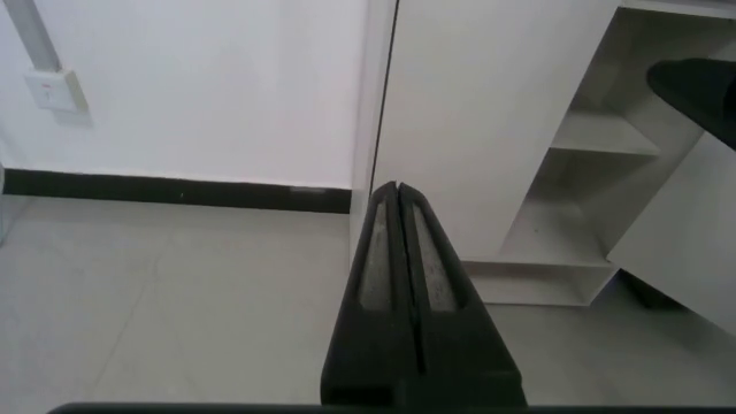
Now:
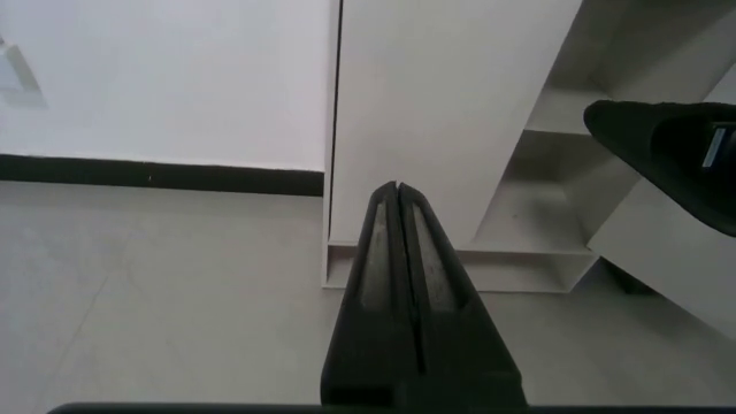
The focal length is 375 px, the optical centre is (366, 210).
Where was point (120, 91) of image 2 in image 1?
[163, 112]
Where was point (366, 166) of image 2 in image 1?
[406, 179]
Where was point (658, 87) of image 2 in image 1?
[669, 109]
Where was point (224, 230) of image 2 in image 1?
[255, 245]
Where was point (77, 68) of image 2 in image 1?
[126, 90]
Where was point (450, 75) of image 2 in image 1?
[488, 95]
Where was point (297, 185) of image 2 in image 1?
[324, 202]
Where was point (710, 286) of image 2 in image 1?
[729, 295]
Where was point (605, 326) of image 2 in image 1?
[625, 338]
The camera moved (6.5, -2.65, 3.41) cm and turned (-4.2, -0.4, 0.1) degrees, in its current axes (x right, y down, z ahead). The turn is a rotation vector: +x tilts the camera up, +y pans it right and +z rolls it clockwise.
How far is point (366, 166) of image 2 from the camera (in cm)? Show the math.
In image 1: (406, 179)
Lens distortion: small
Without the rotation = (406, 179) rotated by (4.2, 0.4, -0.1) degrees = (409, 151)
Parallax in x = 409 − 366 = 43 px
Pixels from centre = 409 − 366 = 43 px
Depth = (focal length × move right − pixels from centre × move ahead) ÷ parallax = (375 × 6.5 − 43 × 3.41) ÷ 43 = (2437.5 − 146.63) ÷ 43 = 2290.87 ÷ 43 = 53.3 cm
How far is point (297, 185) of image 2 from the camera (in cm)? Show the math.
In image 1: (324, 202)
Lens distortion: small
Without the rotation = (324, 202) rotated by (4.2, 0.4, -0.1) degrees = (326, 174)
Parallax in x = 326 − 297 = 29 px
Pixels from centre = 326 − 366 = -40 px
Depth = (focal length × move right − pixels from centre × move ahead) ÷ parallax = (375 × 6.5 − (-40) × 3.41) ÷ 29 = (2437.5 − (-136.4)) ÷ 29 = 2573.9 ÷ 29 = 88.8 cm
